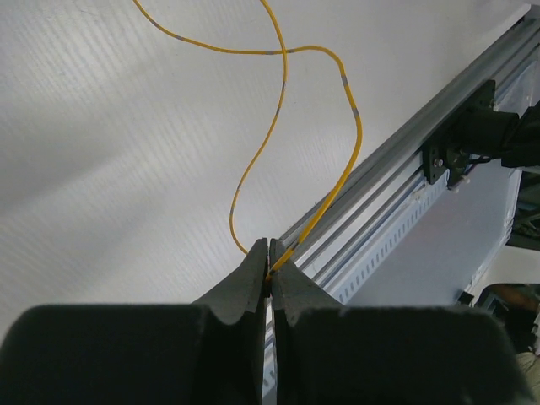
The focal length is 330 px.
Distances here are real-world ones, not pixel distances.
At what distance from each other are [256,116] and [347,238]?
19.8 cm

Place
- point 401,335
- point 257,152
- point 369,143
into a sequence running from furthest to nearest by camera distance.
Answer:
point 369,143 → point 257,152 → point 401,335

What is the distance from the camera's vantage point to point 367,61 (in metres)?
0.313

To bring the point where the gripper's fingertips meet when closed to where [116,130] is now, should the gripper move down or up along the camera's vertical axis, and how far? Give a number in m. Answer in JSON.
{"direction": "up", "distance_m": 0.062}

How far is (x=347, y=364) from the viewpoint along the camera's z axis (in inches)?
1.18

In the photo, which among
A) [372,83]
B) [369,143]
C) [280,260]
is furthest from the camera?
[369,143]

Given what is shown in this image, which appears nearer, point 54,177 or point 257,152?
point 54,177

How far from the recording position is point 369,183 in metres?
0.382

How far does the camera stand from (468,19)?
0.414 meters

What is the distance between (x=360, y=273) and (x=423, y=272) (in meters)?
0.214

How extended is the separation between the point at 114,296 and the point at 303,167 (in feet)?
0.605

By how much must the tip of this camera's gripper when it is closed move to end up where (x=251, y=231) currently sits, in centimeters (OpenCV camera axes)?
(-1.6, 0.3, 13.6)

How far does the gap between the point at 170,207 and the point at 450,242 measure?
576 mm

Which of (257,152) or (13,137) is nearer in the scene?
(13,137)

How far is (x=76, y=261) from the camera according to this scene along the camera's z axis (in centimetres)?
19.9

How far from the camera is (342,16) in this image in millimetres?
276

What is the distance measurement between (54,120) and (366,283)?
0.401 meters

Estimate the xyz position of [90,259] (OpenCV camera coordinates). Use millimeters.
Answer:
(-113, 32, 204)

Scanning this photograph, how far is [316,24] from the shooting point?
261 millimetres

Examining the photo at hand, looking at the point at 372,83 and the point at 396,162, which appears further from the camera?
the point at 396,162

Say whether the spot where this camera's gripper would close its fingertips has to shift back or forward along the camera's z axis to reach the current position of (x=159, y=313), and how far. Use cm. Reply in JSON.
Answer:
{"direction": "back", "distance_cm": 11.6}

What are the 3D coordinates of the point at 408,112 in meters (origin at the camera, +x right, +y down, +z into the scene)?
(0.163, -0.113, 0.392)

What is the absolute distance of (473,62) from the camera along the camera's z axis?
467 millimetres

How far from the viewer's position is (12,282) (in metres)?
0.181

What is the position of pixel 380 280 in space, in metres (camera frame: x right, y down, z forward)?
(0.158, 0.106, 0.479)

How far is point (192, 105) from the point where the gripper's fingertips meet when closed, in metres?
0.119

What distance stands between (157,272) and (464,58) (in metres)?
0.469
